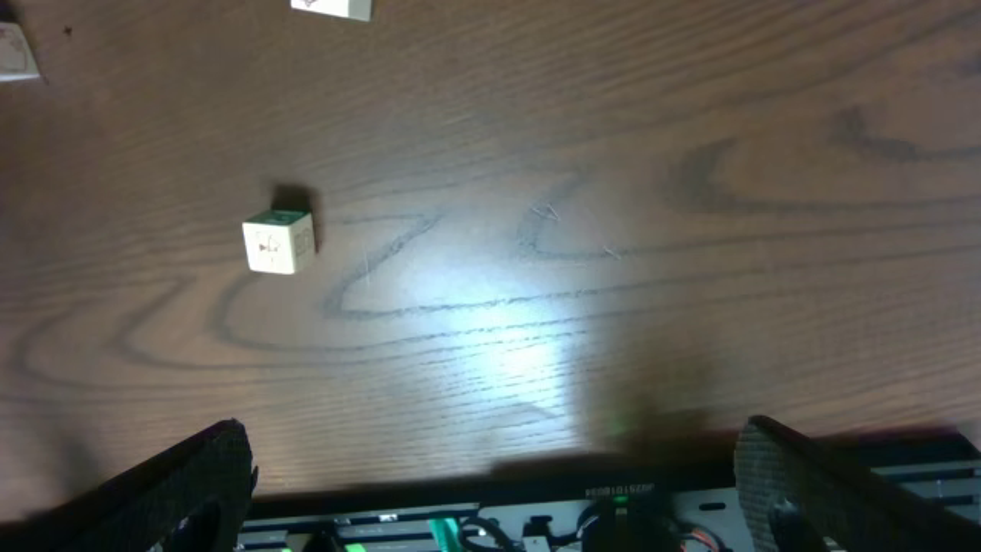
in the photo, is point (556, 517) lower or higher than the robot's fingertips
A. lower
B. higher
A
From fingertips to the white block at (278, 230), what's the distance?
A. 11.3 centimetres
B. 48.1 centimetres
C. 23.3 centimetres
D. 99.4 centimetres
C
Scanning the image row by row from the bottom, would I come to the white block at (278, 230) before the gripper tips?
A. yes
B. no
B
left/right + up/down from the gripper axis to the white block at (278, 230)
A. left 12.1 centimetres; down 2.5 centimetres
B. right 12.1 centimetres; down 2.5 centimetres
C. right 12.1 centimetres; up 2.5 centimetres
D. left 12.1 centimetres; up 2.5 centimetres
A
